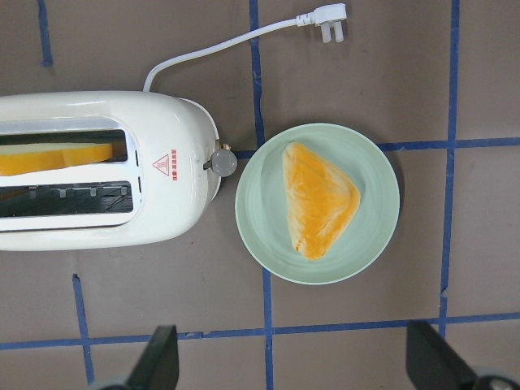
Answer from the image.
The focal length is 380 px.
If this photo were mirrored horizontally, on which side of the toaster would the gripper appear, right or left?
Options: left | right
left
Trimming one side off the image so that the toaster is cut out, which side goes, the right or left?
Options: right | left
left
